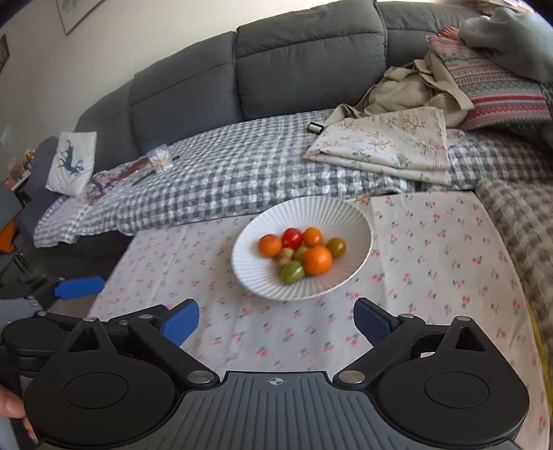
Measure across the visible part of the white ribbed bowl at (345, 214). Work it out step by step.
Real span ≈ 21.1 cm
Opposite edges: (234, 272), (371, 224)
Span in the image = √((371 - 234)² + (272 - 224)²) = 145 px
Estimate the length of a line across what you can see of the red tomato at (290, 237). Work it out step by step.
Real span ≈ 3.4 cm
Opposite edges: (281, 236), (302, 240)
Span in the image = √((302 - 281)² + (240 - 236)²) = 21 px
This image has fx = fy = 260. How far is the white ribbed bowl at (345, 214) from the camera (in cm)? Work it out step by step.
Distance from the camera = focal length · real span / span in the image = 260 · 21.1 / 145 = 37.8 cm
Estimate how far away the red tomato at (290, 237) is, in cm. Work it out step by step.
Distance from the camera = focal length · real span / span in the image = 260 · 3.4 / 21 = 42.1 cm
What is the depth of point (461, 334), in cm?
7.1
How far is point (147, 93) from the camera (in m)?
0.973
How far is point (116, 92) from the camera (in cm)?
104.1
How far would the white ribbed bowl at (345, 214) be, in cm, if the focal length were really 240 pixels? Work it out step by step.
Distance from the camera = focal length · real span / span in the image = 240 · 21.1 / 145 = 34.9 cm
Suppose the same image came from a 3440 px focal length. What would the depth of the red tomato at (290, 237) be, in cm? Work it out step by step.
Distance from the camera = focal length · real span / span in the image = 3440 · 3.4 / 21 = 557.0 cm
